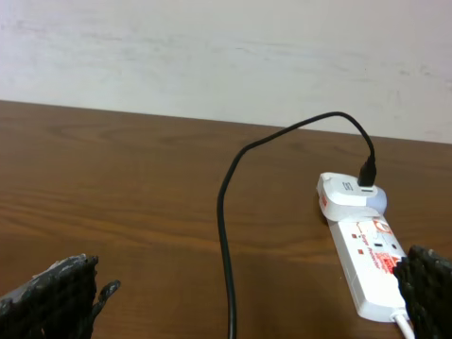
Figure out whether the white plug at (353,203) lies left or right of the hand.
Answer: Right.
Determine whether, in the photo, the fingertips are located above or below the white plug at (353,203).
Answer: Below.
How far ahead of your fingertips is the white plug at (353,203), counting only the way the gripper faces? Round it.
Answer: About 9 inches.
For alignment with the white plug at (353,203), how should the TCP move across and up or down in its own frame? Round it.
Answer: 5 inches right / 4 inches down.
